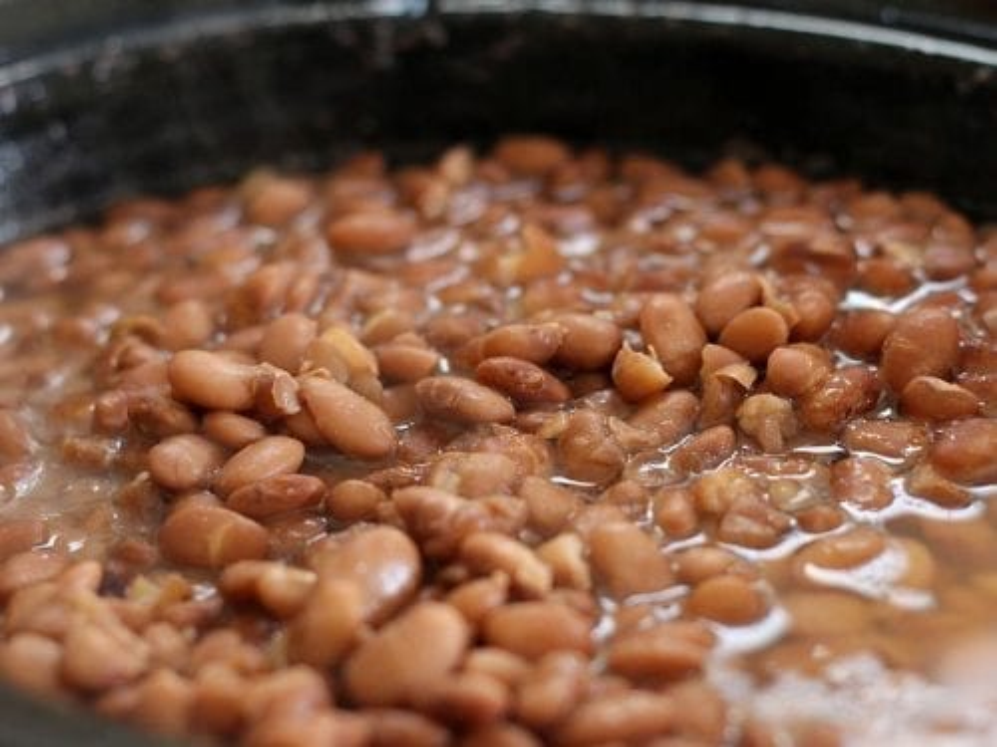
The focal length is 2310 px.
How long is the bean at (407, 656), measured along its longest visible side? 0.014 meters
Estimate depth: the bean at (407, 656). 0.239 meters
How wide do my fingers need to spread to hold the bean at (407, 656)? 0.008 meters
